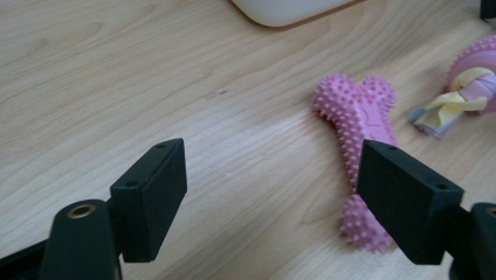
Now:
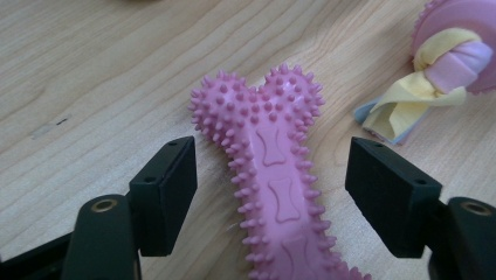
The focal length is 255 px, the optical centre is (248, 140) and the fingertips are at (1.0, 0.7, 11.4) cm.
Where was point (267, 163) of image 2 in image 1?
[369, 124]
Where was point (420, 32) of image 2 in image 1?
[454, 70]
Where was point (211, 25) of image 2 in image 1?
[313, 50]
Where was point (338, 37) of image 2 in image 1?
[396, 70]
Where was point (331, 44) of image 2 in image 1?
[391, 74]
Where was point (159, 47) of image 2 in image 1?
[281, 59]
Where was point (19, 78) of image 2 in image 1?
[195, 64]
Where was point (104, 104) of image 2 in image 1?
[249, 86]
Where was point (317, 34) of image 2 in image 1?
[382, 66]
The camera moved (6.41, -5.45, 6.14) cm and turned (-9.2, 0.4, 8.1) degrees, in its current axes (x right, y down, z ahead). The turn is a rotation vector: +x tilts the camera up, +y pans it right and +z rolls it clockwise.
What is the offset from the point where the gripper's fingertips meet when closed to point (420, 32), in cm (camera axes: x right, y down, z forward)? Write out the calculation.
Same point in image 1: (454, 70)
Lens distortion: small
Corrected for the turn = (454, 70) rotated by (9.2, -0.4, -8.1) degrees = (450, -7)
Parallax in y = -7 - 32 = -39 px
Pixels from centre = -7 - 140 = -147 px
Depth = (focal length × move down - pixels from centre × move ahead) / parallax = (255 × (-5.45) - (-147) × 6.14) / (-39) = (-1389.75 - (-902.58)) / (-39) = -487.17 / (-39) = 12.5 cm
Right of the camera ≈ 8.6 cm
Down from the camera ≈ -5.4 cm
Offset = (right, down, depth) - fingertips = (8.6, -5.4, 12.5) - (1.0, 0.7, 11.4) = (7.6, -6.1, 1.1) cm
If I closed now, would that point be between the fingertips? no
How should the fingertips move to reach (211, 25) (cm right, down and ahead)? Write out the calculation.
Same point in image 1: (313, 50)
Lens distortion: small
Corrected for the turn = (313, 50) rotated by (9.2, -0.4, -8.1) degrees = (299, -8)
Parallax in x = 299 - 211 = 88 px
Pixels from centre = 299 - 248 = 51 px
Depth = (focal length × move right - pixels from centre × move ahead) / parallax = (255 × 6.41 - 51 × 6.14) / 88 = (1634.55 - 313.14) / 88 = 1321.41 / 88 = 15.0 cm
Right of the camera = (x - centre x) × depth / focal length = (211 - 248) × 15.0 / 255 = -2.2 cm
Down from the camera = (y - centre y) × depth / focal length = (25 - 140) × 15.0 / 255 = -6.8 cm
Offset = (right, down, depth) - fingertips = (-2.2, -6.8, 15.0) - (1.0, 0.7, 11.4) = (-3.2, -7.5, 3.6) cm
If I closed now, would that point be between the fingertips? no
